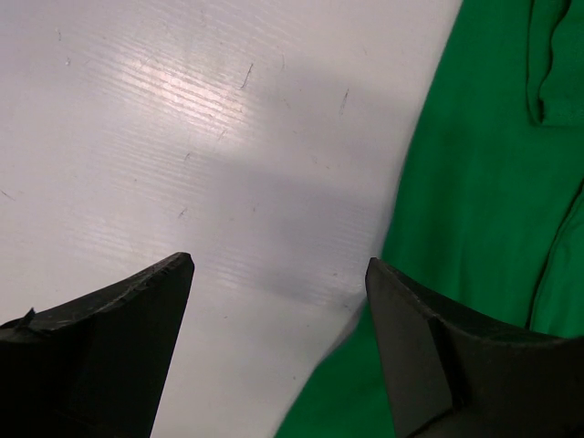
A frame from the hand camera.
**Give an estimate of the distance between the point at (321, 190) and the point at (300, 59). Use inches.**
3.3

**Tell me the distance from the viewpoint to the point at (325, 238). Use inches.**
10.2

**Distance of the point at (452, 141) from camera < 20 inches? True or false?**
true

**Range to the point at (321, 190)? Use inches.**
9.8

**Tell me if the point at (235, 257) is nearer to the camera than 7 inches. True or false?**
false

